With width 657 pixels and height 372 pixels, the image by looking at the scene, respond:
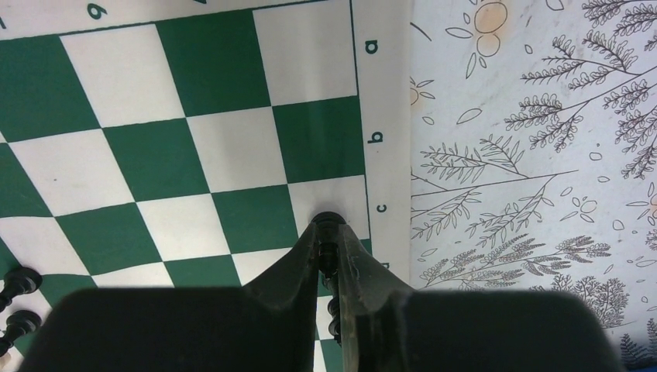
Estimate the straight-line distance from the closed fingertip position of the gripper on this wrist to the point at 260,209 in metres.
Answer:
0.04

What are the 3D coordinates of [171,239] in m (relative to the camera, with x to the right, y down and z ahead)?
(-0.082, 0.025, 0.170)

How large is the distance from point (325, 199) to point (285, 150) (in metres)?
0.03

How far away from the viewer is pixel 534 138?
0.15 meters

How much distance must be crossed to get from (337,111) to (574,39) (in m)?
0.10

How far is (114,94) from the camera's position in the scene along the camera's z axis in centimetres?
13.6

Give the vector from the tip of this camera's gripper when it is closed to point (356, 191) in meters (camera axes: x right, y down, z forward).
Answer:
(0.012, -0.017, 0.012)

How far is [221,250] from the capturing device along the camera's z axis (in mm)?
175

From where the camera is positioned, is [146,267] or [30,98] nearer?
[30,98]

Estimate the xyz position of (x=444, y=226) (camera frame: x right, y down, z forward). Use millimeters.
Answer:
(59, 19, 175)

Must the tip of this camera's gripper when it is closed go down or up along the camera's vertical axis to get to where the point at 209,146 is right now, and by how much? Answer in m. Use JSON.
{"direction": "up", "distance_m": 0.038}

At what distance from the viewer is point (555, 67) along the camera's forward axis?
0.14 m

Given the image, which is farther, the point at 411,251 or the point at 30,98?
the point at 411,251

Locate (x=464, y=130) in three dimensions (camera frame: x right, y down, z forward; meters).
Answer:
(0.060, -0.027, 0.151)

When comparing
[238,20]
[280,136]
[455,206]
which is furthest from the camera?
[455,206]

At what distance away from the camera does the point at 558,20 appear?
0.429 ft

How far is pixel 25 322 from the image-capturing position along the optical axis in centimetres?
18.5

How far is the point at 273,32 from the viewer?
128 millimetres

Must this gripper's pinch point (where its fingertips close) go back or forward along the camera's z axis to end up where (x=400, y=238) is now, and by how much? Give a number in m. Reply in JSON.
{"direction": "forward", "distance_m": 0.026}

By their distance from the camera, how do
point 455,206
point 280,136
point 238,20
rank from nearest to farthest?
1. point 238,20
2. point 280,136
3. point 455,206

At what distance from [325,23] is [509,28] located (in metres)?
0.07

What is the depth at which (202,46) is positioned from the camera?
0.13 metres

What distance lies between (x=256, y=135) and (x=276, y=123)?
0.034 feet

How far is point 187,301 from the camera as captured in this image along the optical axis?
1.29 inches

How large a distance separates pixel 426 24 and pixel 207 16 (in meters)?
0.08

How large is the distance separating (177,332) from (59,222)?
0.581 feet

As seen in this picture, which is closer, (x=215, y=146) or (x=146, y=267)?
(x=215, y=146)
